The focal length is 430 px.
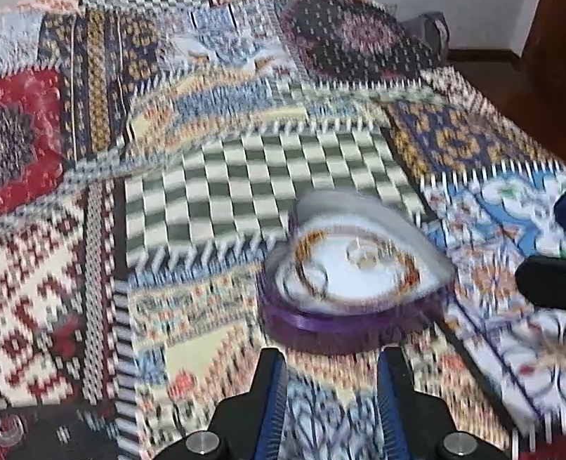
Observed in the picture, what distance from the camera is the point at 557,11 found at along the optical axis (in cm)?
155.8

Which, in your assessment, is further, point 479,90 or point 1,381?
point 479,90

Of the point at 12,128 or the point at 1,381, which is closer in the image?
the point at 1,381

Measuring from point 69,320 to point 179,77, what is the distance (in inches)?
14.51

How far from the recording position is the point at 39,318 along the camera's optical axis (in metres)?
0.224

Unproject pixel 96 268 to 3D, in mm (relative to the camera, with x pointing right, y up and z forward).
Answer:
(-116, -22, 249)

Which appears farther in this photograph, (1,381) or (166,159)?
(166,159)

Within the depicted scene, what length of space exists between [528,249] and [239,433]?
0.830 feet

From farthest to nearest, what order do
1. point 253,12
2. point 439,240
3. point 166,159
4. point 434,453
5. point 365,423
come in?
1. point 253,12
2. point 166,159
3. point 439,240
4. point 365,423
5. point 434,453

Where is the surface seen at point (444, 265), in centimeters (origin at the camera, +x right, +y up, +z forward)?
(8.5, -1.9, 21.6)

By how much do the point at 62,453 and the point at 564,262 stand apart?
218 millimetres

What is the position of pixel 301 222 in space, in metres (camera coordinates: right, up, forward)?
(0.010, 0.004, 0.237)

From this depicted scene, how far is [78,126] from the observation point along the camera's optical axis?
0.497 meters

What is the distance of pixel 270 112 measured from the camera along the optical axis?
1.157 ft

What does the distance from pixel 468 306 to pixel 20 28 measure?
65.5 centimetres

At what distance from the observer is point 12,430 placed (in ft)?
0.544

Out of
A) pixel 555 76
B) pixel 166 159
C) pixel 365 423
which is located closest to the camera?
pixel 365 423

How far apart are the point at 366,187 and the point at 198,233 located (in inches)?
4.88

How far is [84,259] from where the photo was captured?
25.3cm

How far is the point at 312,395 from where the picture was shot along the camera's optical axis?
18.6 centimetres

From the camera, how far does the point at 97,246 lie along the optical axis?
26.0cm

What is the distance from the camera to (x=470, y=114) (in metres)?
0.413

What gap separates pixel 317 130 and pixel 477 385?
0.227 metres
